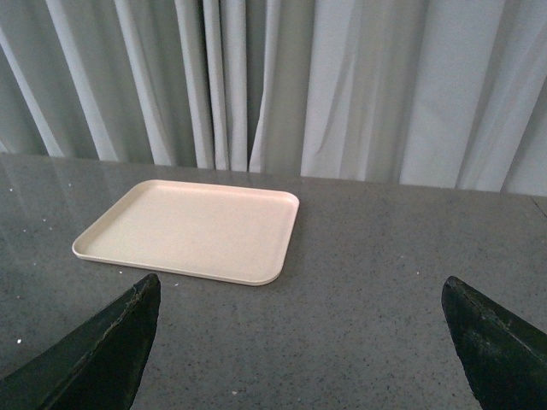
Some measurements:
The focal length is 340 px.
Could you tell me how far apart the spot at pixel 3,328 and the spot at pixel 242,110 really are, in mm? 475 mm.
Find the plate and give the pixel. 192,229
The spot at pixel 425,216: more than 400 mm from the lens or not? True or false? True.
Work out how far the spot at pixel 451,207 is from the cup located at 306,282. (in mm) Not in the image.
